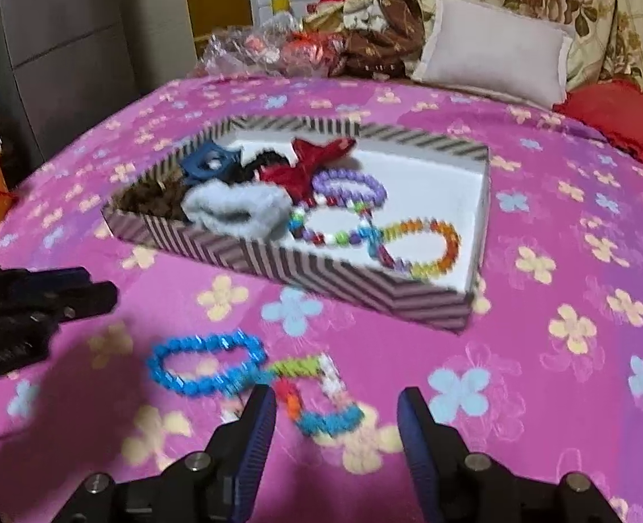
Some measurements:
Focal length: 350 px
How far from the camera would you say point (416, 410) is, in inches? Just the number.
3.8
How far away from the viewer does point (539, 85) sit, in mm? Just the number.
667
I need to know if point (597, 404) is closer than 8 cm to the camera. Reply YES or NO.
NO.
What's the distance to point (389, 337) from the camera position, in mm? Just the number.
201
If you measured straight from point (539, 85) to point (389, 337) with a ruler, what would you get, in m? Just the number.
0.850
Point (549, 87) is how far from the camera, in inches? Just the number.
26.0
